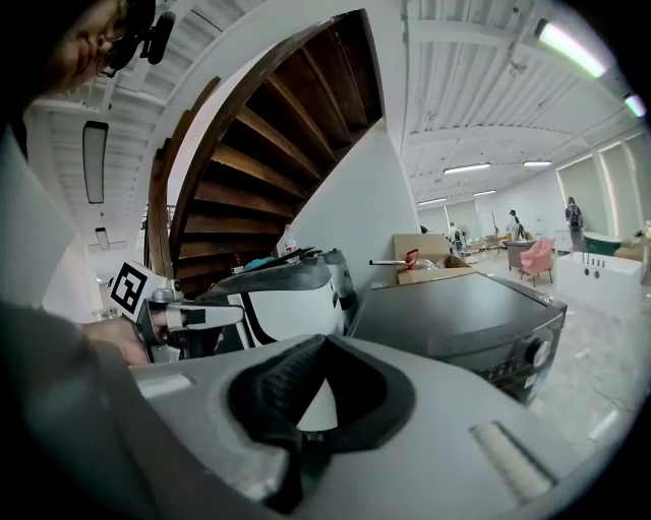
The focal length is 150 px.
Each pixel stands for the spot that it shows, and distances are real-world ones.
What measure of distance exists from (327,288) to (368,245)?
3.858ft

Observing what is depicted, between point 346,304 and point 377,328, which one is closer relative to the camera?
point 377,328

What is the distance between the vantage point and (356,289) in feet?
5.958

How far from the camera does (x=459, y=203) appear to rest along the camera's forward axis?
4.841 meters

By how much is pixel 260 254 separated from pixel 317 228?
0.885m

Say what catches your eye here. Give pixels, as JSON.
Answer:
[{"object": "round knob", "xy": [536, 352]}]

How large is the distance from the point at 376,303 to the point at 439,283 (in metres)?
0.325

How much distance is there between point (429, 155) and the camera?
2.435 m

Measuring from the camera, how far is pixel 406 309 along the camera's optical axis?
48.2 centimetres

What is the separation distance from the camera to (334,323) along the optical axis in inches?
26.07

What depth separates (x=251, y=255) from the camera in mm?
1940

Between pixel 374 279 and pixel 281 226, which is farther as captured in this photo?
pixel 281 226

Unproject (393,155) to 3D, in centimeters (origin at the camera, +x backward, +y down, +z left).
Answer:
(-149.8, -119.7, -78.6)

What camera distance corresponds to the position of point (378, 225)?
65.15 inches

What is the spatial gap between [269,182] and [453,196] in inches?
262.11

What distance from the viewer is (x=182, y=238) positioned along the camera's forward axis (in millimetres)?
949

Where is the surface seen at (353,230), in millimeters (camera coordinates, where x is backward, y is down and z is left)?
(-1736, -334, -325)

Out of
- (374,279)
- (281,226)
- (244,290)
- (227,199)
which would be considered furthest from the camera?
(281,226)
